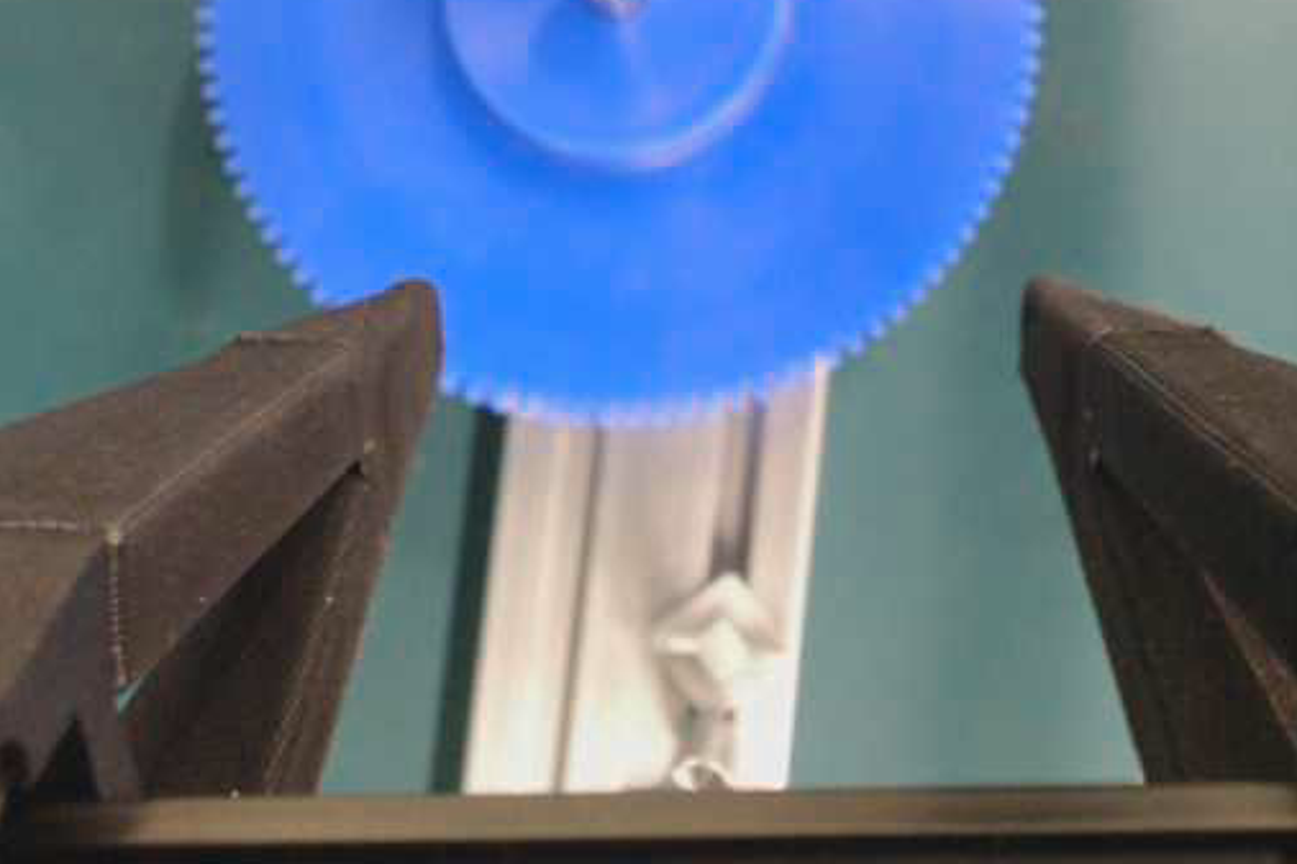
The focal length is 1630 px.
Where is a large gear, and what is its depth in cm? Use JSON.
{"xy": [670, 196], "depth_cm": 28.4}
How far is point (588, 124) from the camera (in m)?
0.277
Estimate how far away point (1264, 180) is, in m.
0.342
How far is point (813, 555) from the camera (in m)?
0.329
